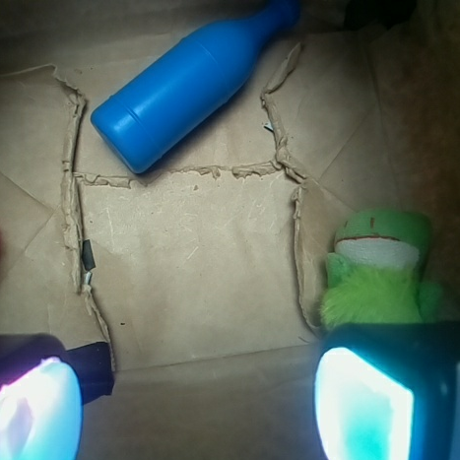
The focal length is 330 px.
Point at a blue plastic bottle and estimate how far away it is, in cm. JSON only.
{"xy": [200, 73], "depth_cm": 13.8}
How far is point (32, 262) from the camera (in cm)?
15.7
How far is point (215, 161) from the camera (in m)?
0.16
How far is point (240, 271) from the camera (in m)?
0.16
